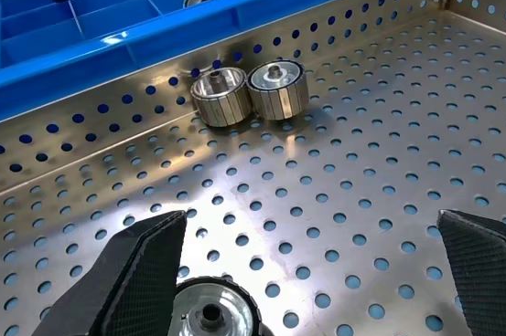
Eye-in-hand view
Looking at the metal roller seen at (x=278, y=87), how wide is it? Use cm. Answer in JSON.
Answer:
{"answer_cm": 3.4}
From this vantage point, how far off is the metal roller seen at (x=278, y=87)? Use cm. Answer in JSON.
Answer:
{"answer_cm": 21.6}
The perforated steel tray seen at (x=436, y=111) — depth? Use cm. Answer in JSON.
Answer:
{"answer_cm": 21.7}
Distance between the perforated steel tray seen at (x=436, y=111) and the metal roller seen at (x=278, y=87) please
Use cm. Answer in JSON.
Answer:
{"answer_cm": 9.7}
